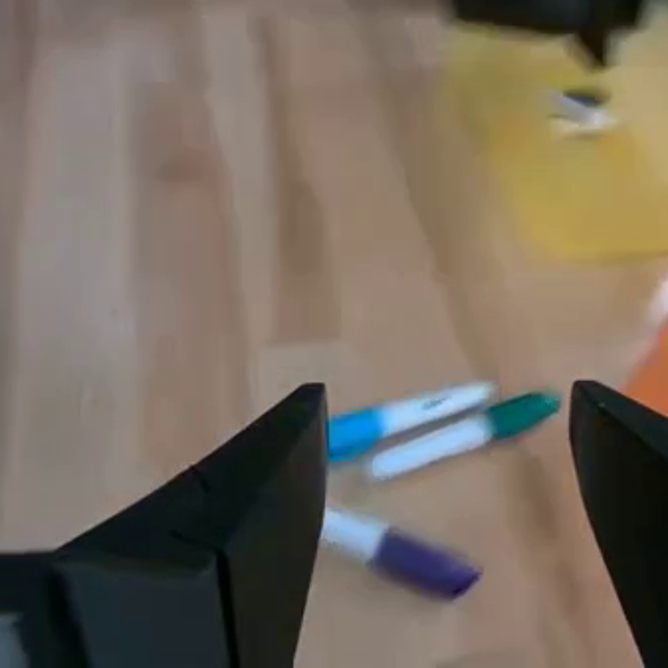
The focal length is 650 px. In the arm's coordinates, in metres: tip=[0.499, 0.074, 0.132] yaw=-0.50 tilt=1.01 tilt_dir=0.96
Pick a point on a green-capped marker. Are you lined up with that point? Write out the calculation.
Green-capped marker: pixel (516, 413)
Spot straight below the gripper: (361, 605)
Error right in the image ≈ 0.060 m
Error up in the image ≈ 0.074 m
Image right, in the arm's axes = (cos(yaw), sin(yaw)) = (cos(-0.50), sin(-0.50)) = (0.878, -0.479)
Image up, in the arm's axes = (-sin(yaw), cos(yaw)) = (0.479, 0.878)
Move = error right × image right + error up × image up = 0.060 × (0.878, -0.479) + 0.074 × (0.479, 0.878) = (0.088, 0.036) m
Target = tip + move = (0.499, 0.074) + (0.088, 0.036) = (0.587, 0.110) m
Distance to move = √(0.088² + 0.036²) = 0.095 m
Lined up (within 0.02 m)? 0.095 ≥ 0.02, so no
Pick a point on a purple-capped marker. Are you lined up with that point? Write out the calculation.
Purple-capped marker: pixel (415, 561)
Spot straight below the gripper: (361, 605)
Error right in the image ≈ 0.017 m
Error up in the image ≈ 0.013 m
Image right, in the arm's axes = (cos(yaw), sin(yaw)) = (cos(-0.50), sin(-0.50)) = (0.878, -0.479)
Image up, in the arm's axes = (-sin(yaw), cos(yaw)) = (0.479, 0.878)
Move = error right × image right + error up × image up = 0.017 × (0.878, -0.479) + 0.013 × (0.479, 0.878) = (0.021, 0.003) m
Target = tip + move = (0.499, 0.074) + (0.021, 0.003) = (0.520, 0.077) m
Distance to move = √(0.021² + 0.003²) = 0.021 m
Lined up (within 0.02 m)? 0.021 ≥ 0.02, so no
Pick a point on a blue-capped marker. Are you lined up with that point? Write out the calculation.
Blue-capped marker: pixel (361, 427)
Spot straight below the gripper: (361, 605)
Error right in the image ≈ -0.003 m
Error up in the image ≈ 0.060 m
Image right, in the arm's axes = (cos(yaw), sin(yaw)) = (cos(-0.50), sin(-0.50)) = (0.878, -0.479)
Image up, in the arm's axes = (-sin(yaw), cos(yaw)) = (0.479, 0.878)
Move = error right × image right + error up × image up = -0.003 × (0.878, -0.479) + 0.060 × (0.479, 0.878) = (0.026, 0.054) m
Target = tip + move = (0.499, 0.074) + (0.026, 0.054) = (0.525, 0.128) m
Distance to move = √(0.026² + 0.054²) = 0.060 m
Lined up (within 0.02 m)? 0.060 ≥ 0.02, so no
